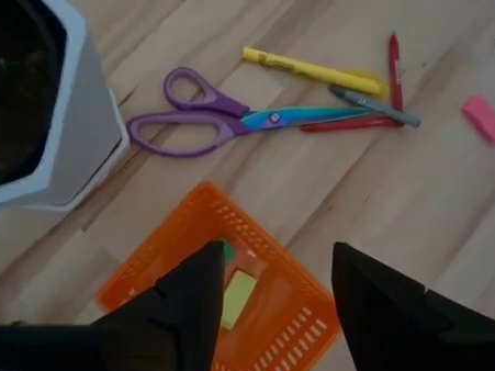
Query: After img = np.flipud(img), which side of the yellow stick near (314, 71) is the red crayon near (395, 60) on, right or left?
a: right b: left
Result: a: right
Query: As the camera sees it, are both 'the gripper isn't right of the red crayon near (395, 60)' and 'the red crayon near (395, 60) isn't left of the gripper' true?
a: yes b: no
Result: a: yes
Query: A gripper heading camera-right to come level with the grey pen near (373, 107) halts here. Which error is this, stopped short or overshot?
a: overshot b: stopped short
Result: b: stopped short
